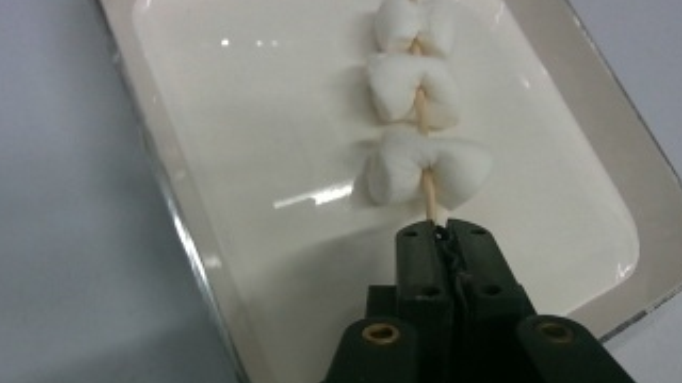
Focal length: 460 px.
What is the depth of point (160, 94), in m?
0.12
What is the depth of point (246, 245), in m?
0.11
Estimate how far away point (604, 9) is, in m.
0.21
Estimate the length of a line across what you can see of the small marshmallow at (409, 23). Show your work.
Real span ≈ 2.5 cm
Edge pixels: (375, 20), (452, 27)
Span in pixels = √((452 − 375)² + (27 − 20)²) = 77 px
